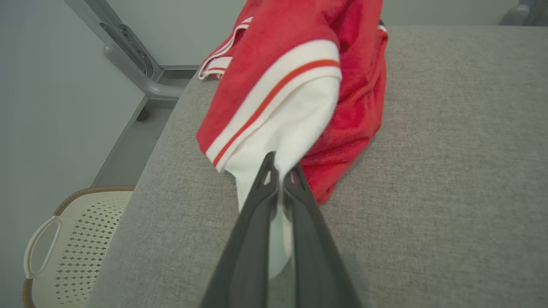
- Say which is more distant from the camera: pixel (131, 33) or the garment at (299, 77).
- pixel (131, 33)
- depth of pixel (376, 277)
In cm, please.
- 10.5 cm
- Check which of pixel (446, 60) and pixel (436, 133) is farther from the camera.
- pixel (446, 60)
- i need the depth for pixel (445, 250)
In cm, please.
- 10.4 cm
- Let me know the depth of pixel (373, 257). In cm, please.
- 11.0 cm
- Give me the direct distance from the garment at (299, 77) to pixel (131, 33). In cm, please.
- 75.2 cm
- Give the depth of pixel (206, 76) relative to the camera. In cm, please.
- 23.7 cm
